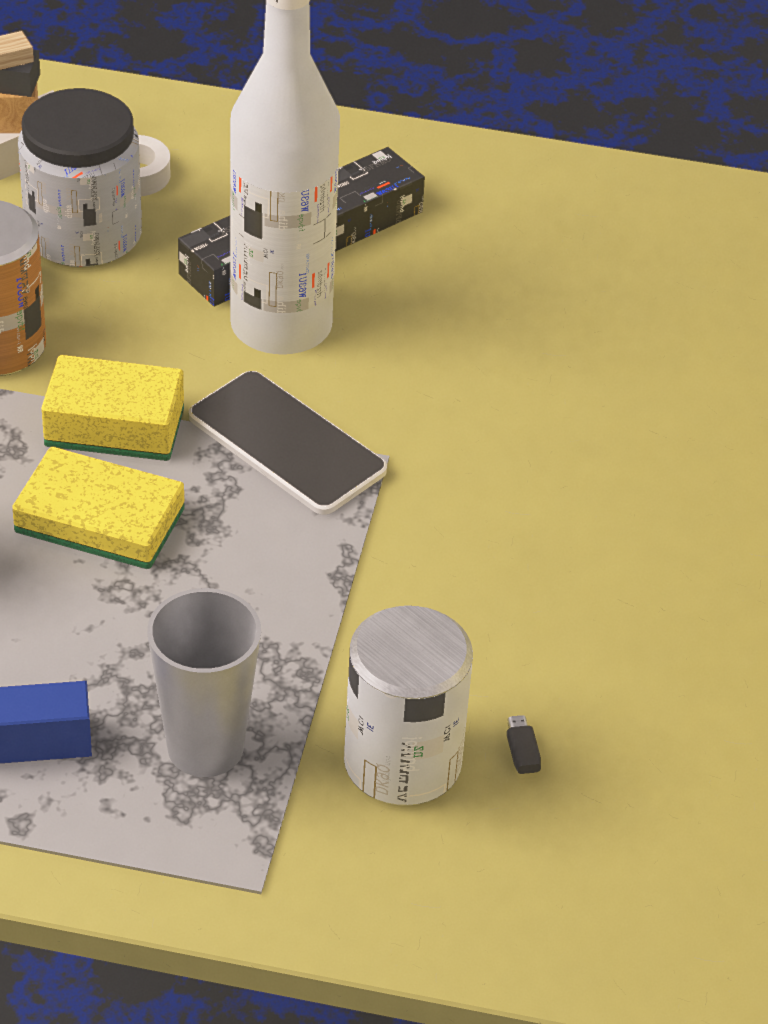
> Compute the depth of the cup at (x=204, y=696) in camera coordinates. Roughly is fine.
Roughly 1.5m.
> So how far away from us is the sponge at (x=113, y=407) in this picture? Roughly is fine.
Roughly 1.7m.
> How far away from the viewer does the plug at (x=523, y=745) sit? Roughly is fine.
Roughly 1.6m.
> ok so the point at (x=207, y=744) and the point at (x=37, y=42), which one is further away from the camera in this shot
The point at (x=37, y=42).
